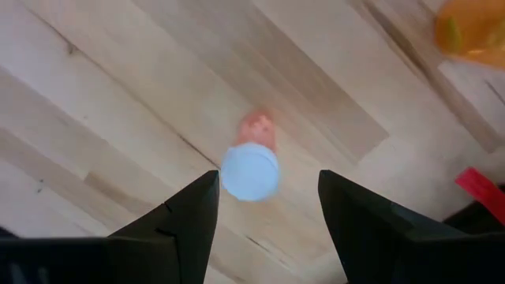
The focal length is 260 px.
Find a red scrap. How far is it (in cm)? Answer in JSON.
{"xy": [481, 189], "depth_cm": 16.6}
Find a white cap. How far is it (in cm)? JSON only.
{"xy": [250, 169], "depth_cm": 11.9}
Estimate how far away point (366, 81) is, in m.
0.153
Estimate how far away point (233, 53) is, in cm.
15.6
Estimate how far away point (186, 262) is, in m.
0.068
